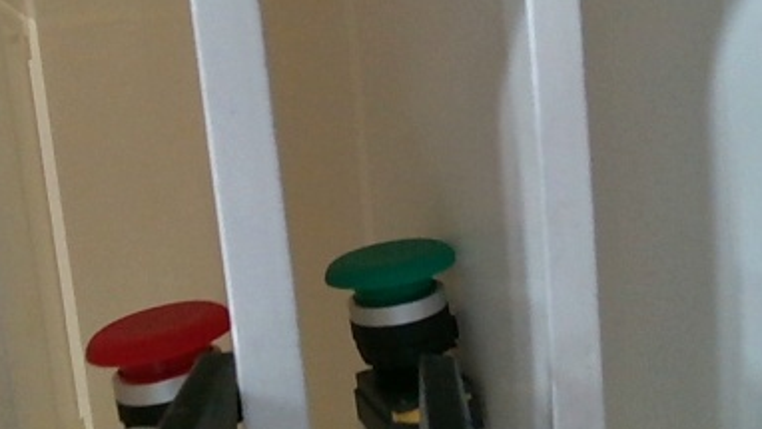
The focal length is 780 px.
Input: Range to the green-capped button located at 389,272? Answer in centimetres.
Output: Close to 21.8 centimetres.
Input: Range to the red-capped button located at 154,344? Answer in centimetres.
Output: Close to 20.2 centimetres.
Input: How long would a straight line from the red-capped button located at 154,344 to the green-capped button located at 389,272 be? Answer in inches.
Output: Roughly 2.6 inches.
